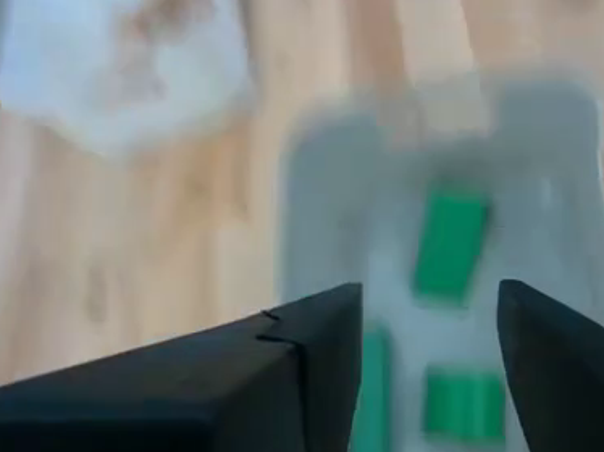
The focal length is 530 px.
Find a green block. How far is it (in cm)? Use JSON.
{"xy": [457, 209], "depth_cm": 26.8}
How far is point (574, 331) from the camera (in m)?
0.080
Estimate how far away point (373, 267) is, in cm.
28.4
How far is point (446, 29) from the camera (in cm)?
33.6
